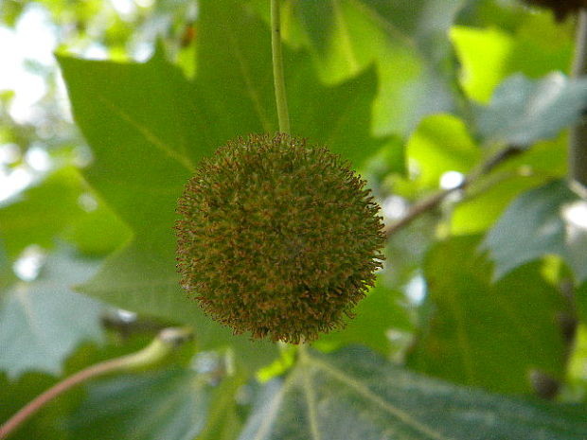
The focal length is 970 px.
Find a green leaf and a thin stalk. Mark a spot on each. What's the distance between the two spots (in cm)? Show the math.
Green leaf: pixel (487, 322), depth ≈ 21.9 cm
Thin stalk: pixel (448, 192), depth ≈ 21.1 cm
Difference across the image ≈ 3.1 cm
Depth difference = 21.9 − 21.1 = 0.8 cm
Distance = √(difference across the image² + depth difference²) = √(3.1² + 0.8²) = 3.2 cm
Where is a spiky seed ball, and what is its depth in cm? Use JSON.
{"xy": [277, 238], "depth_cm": 14.8}
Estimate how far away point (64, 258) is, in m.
0.232
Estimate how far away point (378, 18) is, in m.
0.185
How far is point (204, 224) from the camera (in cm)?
15.2
